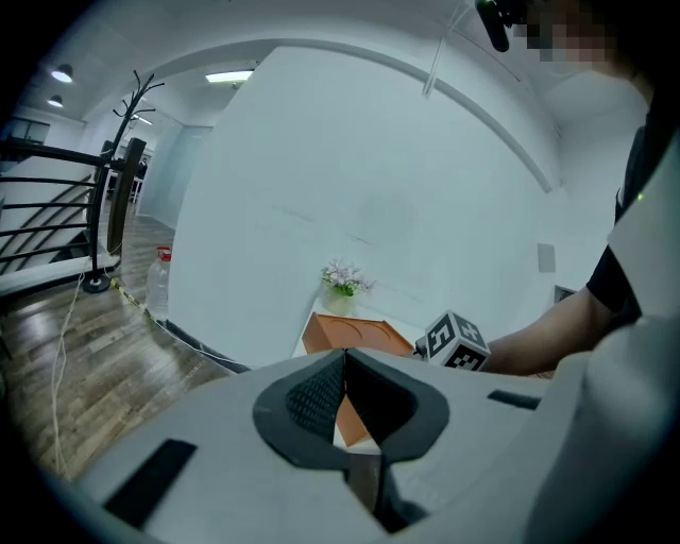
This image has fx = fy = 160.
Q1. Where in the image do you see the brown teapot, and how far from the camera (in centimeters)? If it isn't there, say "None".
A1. None

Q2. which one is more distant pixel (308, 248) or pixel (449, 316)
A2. pixel (308, 248)

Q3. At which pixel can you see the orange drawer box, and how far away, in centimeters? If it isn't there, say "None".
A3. (354, 336), 35.5 cm

